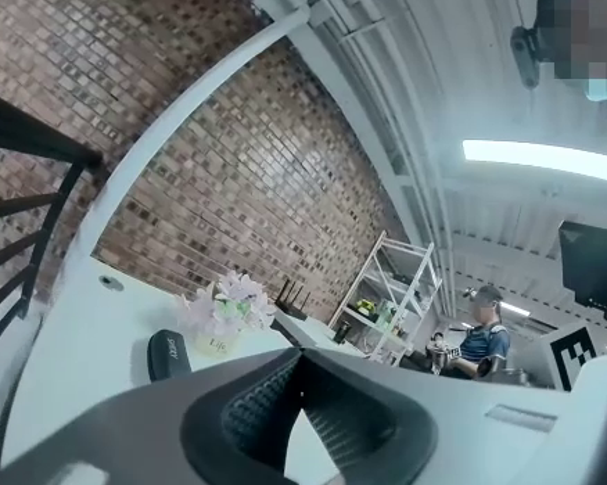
Check whether the distance from the camera to the spot at pixel (x=241, y=241) is below 200 centimeters.
=> yes
Out of the spot at pixel (x=347, y=275) and the spot at pixel (x=344, y=110), which is closer in?
=> the spot at pixel (x=344, y=110)
Give me the depth of the spot at pixel (x=222, y=214). In cm, please.
=> 122 centimeters
Could you estimate how far the spot at pixel (x=460, y=319) is from the camera? In cm, please.
=> 425 centimeters
Give me the depth of the spot at pixel (x=478, y=236). In cm, please.
=> 271 centimeters
